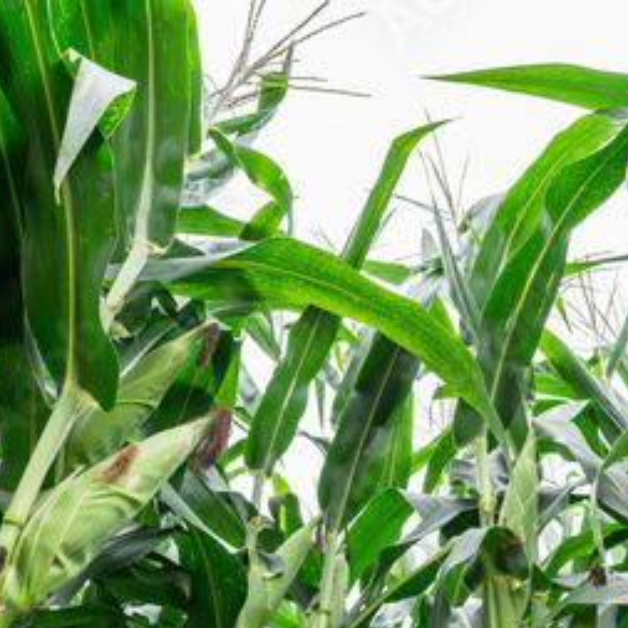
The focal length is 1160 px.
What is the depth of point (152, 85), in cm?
115.7
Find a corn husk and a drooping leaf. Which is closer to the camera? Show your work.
Corn husk: pixel (100, 507), depth ≈ 102.4 cm
Drooping leaf: pixel (549, 259), depth ≈ 129.0 cm
Compare the depths: 102.4 < 129.0
Answer: corn husk
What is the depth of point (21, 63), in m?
1.026
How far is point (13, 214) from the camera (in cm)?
105.5
